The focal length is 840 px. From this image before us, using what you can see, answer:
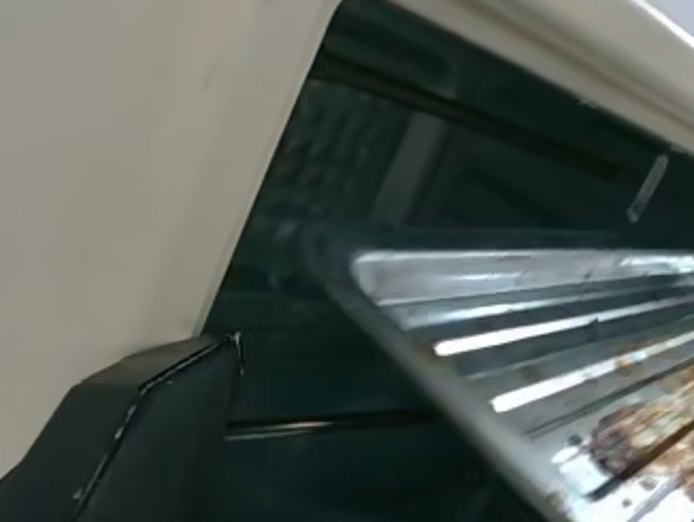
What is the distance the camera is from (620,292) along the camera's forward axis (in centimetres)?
29.4

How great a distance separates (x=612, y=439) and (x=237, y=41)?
0.442 ft

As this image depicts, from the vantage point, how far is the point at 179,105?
0.107 m

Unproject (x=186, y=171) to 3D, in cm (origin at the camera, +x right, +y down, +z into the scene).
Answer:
(-1.9, -1.1, 10.7)

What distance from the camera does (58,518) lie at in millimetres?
64

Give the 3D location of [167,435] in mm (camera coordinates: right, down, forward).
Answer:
(-17, 17, 81)

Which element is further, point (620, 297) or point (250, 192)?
point (620, 297)

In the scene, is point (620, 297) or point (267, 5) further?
point (620, 297)

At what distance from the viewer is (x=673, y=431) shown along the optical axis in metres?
0.210

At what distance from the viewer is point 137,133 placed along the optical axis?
0.109 metres

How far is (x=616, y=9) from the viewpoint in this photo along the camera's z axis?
15.3cm

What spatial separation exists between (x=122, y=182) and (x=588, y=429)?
0.124 meters

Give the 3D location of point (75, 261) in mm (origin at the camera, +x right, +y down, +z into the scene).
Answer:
(-34, 0, 113)

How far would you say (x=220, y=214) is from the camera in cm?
10.9

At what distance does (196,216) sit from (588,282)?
8.26 inches

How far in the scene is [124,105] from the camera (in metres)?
0.110

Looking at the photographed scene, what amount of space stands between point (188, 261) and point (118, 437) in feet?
0.134

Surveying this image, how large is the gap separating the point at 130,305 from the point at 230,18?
3.8 centimetres

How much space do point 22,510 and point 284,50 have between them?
63 mm

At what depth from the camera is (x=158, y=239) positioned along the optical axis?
0.109 meters
